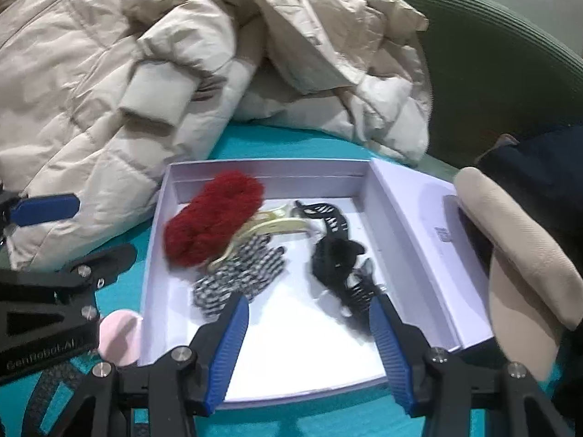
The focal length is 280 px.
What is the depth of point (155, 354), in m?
0.17
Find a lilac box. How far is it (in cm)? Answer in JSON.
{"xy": [301, 349], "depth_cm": 22.0}
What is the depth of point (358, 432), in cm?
17.7
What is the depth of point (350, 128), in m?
0.37
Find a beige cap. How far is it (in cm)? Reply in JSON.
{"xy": [538, 293], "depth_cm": 17.7}
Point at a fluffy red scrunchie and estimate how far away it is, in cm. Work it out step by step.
Location: (204, 227)
Endpoints: (192, 199), (231, 238)
Span in the image = √((231 − 192)² + (238 − 199)²) = 55 px
Real span ≈ 4.7 cm
Depth = focal length × real span ÷ span in the image = 280 × 4.7 ÷ 55 = 23.9 cm
